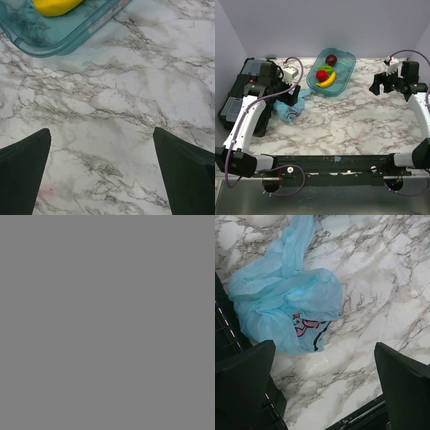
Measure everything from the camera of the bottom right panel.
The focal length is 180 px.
Prompt: What is the depth value of the bag at column 290, row 311?
[A] 29.5 centimetres
[B] 20.1 centimetres
[C] 43.3 centimetres
[D] 63.5 centimetres
Response: A

Prompt: Is the point at column 364, row 421 or is the point at column 241, row 337 the farther one from the camera?
[A] the point at column 364, row 421
[B] the point at column 241, row 337
Response: A

Prompt: When you look at this photo, can you tell me which of the two, the point at column 348, row 361 or the point at column 249, row 304, is positioned farther away from the camera that took it?
[A] the point at column 249, row 304
[B] the point at column 348, row 361
Response: B

Prompt: In three-dimensional space, how far apart are the bag at column 290, row 311 and the point at column 290, row 242?
[A] 28.9 centimetres
[B] 18.1 centimetres
[C] 11.3 centimetres
[D] 7.1 centimetres
Response: C

Prompt: So how far away from us is the point at column 290, row 242 in this picture?
[A] 29.2 centimetres
[B] 45.8 centimetres
[C] 18.7 centimetres
Response: A

Prompt: Answer this for the image: the point at column 265, row 359 closer to the camera than the point at column 308, row 390?
[A] Yes
[B] No
Response: A

